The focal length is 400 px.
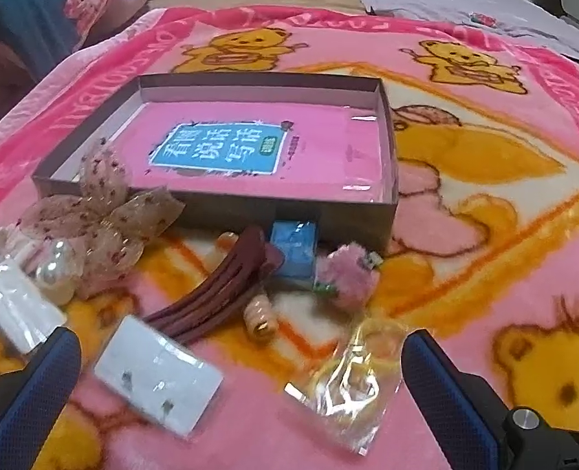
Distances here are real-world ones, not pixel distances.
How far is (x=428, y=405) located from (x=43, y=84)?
0.637m

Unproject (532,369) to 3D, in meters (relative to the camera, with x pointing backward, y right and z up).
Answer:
(-0.204, 0.154, -0.083)

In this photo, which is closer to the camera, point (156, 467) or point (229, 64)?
point (156, 467)

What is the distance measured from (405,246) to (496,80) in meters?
0.418

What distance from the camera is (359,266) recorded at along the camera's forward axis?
0.228 meters

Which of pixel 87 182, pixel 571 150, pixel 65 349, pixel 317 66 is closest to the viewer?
pixel 65 349

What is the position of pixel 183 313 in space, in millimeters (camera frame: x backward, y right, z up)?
(-227, -62, -47)

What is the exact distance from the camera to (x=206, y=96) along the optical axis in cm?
45.7

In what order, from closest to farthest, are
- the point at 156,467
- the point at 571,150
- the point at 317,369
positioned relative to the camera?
1. the point at 156,467
2. the point at 317,369
3. the point at 571,150

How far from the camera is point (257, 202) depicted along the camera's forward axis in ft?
0.881

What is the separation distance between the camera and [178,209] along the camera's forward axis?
0.273m

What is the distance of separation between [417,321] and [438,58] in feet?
1.675

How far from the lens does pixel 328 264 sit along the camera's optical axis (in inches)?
9.32

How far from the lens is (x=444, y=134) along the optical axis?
1.319 feet

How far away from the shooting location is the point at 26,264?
0.235 metres

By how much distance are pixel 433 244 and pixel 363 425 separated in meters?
0.157

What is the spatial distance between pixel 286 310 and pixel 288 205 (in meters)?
0.071

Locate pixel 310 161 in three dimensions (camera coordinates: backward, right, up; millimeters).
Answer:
(-355, 19, 66)

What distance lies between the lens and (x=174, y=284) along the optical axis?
10.09 inches

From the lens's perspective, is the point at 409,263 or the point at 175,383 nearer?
the point at 175,383

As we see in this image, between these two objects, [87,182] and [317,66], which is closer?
[87,182]

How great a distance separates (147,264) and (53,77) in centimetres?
44.8

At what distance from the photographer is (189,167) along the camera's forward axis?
0.356 m
